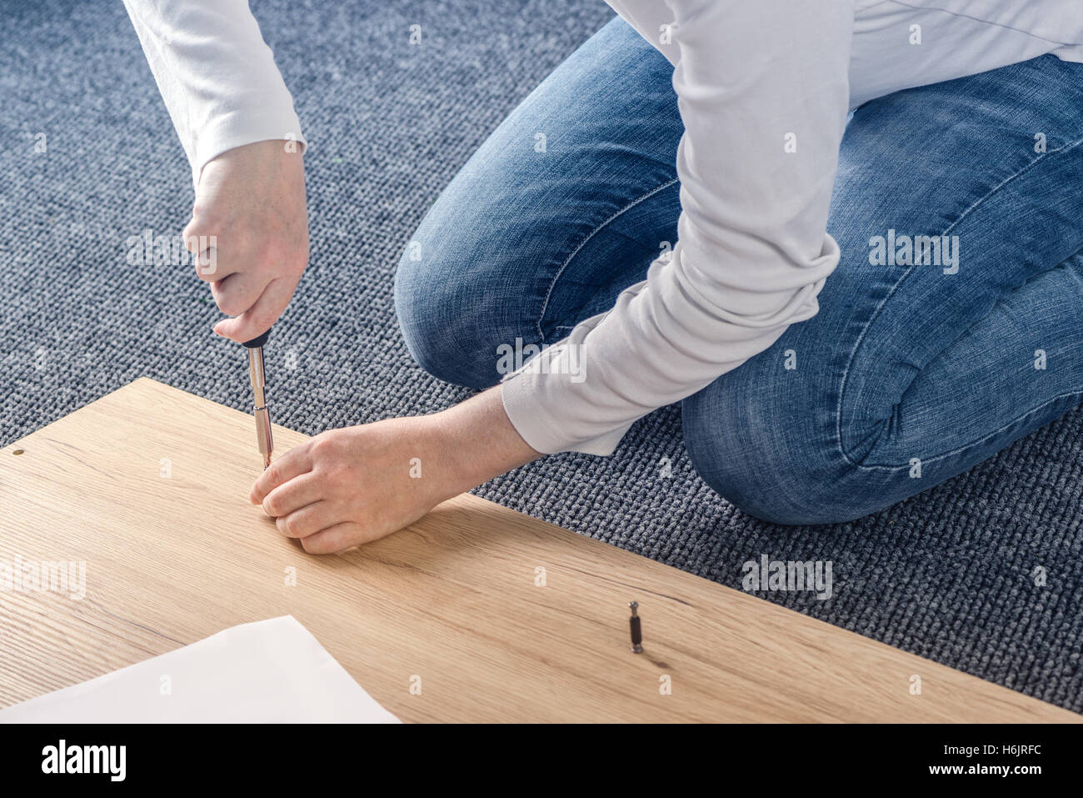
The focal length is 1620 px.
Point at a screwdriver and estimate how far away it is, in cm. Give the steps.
Location: (260, 396)
Endpoints: (256, 338), (266, 469)
Apparent size = sqrt((266 - 256)^2 + (469 - 338)^2) = 131 px
Actual size ≈ 9.5 cm
Depth = focal length * actual size / apparent size = 1620 * 9.5 / 131 = 117.5 cm
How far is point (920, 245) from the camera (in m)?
1.200
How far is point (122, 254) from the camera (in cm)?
171.2
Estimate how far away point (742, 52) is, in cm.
99.0
